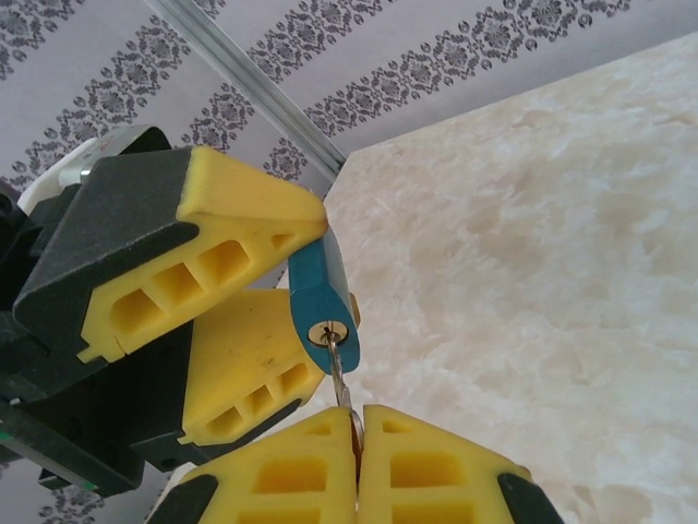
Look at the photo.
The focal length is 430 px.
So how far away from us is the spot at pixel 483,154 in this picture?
51.3 centimeters.
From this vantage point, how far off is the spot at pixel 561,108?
46.4 centimeters.
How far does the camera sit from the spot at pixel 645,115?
38.2 centimeters.
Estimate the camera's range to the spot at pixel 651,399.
25.8 centimeters.
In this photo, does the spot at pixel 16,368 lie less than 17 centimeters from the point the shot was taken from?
Yes.
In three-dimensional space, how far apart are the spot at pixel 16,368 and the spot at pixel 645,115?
47.2 centimeters.
